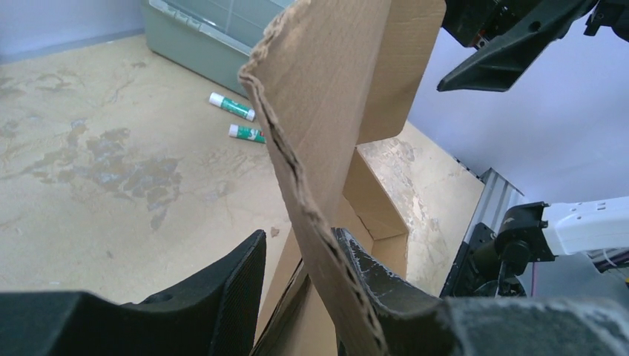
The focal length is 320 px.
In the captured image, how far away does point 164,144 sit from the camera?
0.474m

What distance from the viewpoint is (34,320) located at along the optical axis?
0.108 feet

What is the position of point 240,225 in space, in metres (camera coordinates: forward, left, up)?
(0.444, 0.110, -0.062)

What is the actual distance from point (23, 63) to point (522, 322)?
2.138 ft

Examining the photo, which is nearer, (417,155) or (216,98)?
(216,98)

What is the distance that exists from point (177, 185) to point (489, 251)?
1.610ft

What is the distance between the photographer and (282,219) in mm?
475

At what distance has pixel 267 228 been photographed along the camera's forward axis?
0.458m

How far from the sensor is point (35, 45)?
1.614 ft

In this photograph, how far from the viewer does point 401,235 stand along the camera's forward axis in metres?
0.480

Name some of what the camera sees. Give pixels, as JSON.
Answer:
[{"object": "paper box", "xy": [334, 81]}]

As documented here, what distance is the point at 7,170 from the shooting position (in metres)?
0.373

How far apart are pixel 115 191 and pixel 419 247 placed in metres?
0.469

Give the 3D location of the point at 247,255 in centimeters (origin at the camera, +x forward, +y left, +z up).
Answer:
(11.1, 2.5, -2.6)

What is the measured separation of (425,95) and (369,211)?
0.429 meters

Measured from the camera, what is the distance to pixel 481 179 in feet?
2.486

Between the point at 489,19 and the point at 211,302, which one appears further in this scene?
the point at 489,19
